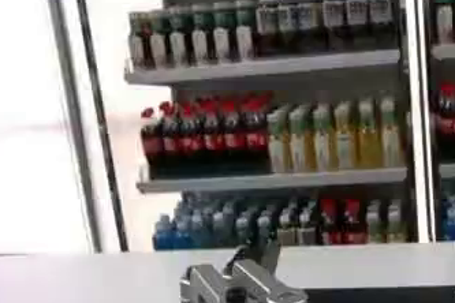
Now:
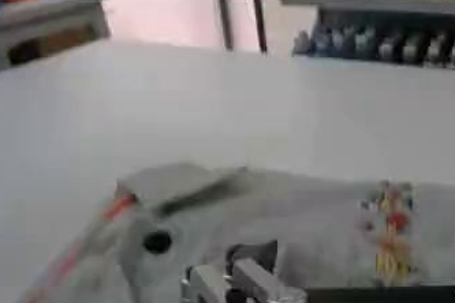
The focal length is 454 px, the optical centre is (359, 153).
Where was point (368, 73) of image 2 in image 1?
[183, 260]
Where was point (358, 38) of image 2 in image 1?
[216, 216]
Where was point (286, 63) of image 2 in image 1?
[113, 260]
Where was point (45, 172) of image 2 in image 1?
out of view
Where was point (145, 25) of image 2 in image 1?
out of view
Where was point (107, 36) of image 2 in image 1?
out of view
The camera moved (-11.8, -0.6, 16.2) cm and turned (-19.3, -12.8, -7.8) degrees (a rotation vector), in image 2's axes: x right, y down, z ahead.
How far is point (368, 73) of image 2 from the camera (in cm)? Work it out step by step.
Match in image 1: (183, 260)
Lens distortion: small
Corrected for the turn = (183, 260) rotated by (19.3, 12.8, 7.8) degrees = (292, 87)
Shift in x = 292 - 368 = -76 px
Pixels from centre = 292 - 359 = -67 px
Depth = (focal length × move right - pixels from centre × move ahead) / shift = (454 × (-11.8) - (-67) × 16.2) / (-76) = (-5357.2 - (-1085.4)) / (-76) = -4271.8 / (-76) = 56.2 cm
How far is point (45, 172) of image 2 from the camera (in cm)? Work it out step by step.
Match in image 1: out of view, so can't triangulate
Depth ≈ 37.6 cm
